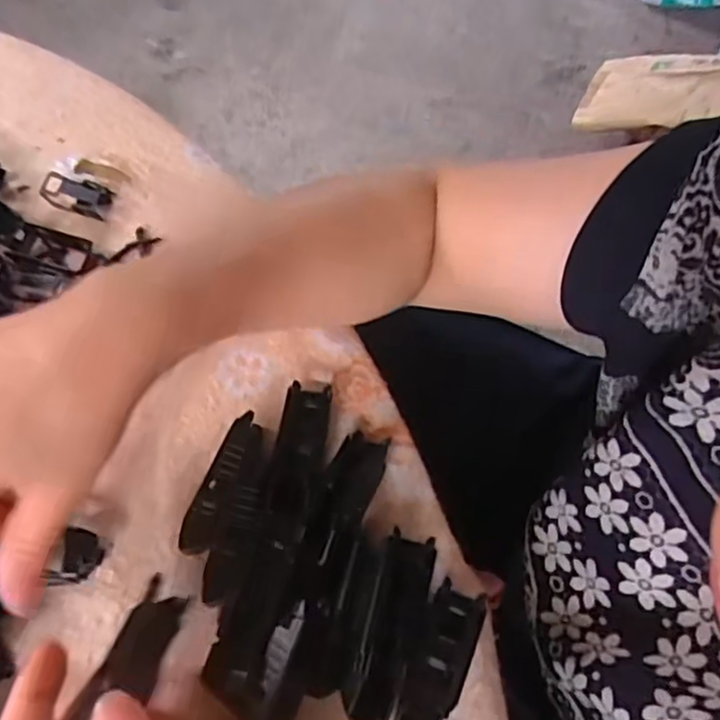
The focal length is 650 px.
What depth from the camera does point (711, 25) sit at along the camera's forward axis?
168.5 centimetres

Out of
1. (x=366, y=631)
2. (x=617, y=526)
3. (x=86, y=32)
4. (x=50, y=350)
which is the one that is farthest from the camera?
(x=86, y=32)

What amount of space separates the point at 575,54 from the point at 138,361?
1.614 m

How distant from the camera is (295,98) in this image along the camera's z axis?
4.316ft

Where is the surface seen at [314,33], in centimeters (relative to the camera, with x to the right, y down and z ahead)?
(-10.0, -70.9, 141.6)

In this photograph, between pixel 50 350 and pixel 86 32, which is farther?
pixel 86 32

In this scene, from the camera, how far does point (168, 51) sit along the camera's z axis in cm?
132.9

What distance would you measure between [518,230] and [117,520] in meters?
0.246

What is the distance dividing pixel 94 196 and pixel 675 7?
1.789 meters

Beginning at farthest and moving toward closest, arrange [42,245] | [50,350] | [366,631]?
[42,245] → [366,631] → [50,350]

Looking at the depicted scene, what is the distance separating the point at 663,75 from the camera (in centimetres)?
129.9

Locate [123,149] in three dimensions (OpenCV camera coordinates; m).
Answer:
(-0.146, -0.130, 0.402)

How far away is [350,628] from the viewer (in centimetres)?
26.1

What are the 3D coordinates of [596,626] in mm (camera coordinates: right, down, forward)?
(118, 133, 324)

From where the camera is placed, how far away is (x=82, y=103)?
0.417m

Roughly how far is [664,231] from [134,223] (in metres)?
0.281

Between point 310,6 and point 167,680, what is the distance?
142.1 cm

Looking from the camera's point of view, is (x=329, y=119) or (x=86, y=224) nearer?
(x=86, y=224)

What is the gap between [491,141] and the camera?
145.5cm

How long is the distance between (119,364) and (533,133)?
56.69 inches

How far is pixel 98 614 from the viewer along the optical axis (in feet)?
0.934

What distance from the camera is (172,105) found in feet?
4.301

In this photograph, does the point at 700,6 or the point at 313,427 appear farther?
the point at 700,6
